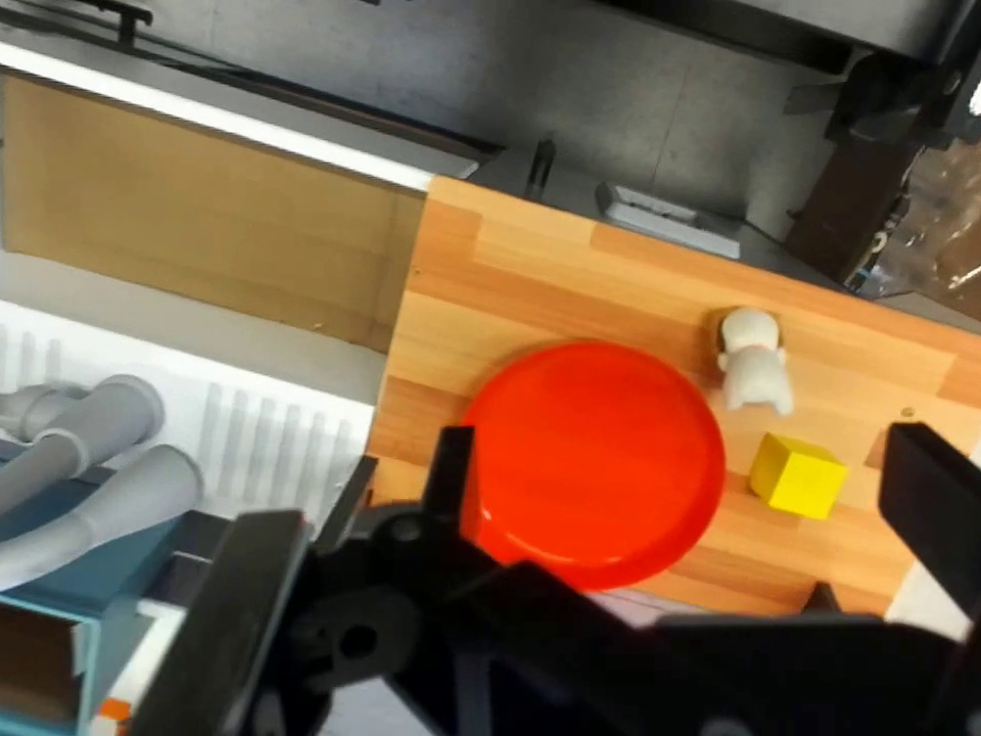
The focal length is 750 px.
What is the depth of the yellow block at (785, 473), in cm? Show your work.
Physical size ~ 5.6 cm
Opposite edges: (754, 464), (839, 490)
Apparent size = sqrt((839 - 754)**2 + (490 - 464)**2) = 89 px
Distance = focal length * physical size / apparent size = 750 * 5.6 / 89 = 47.2 cm
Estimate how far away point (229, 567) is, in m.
0.103
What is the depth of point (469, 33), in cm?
99.5
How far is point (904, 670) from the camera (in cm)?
8.8
